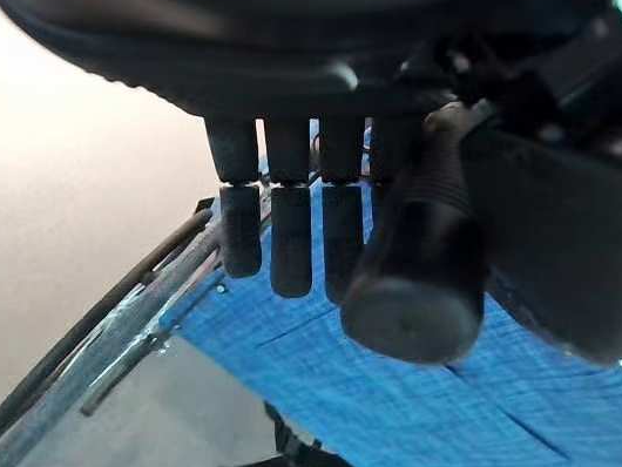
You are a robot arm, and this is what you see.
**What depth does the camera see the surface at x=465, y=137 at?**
6.6 centimeters

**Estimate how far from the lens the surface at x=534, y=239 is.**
6.5 centimeters

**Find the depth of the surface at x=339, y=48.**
6.1 centimeters

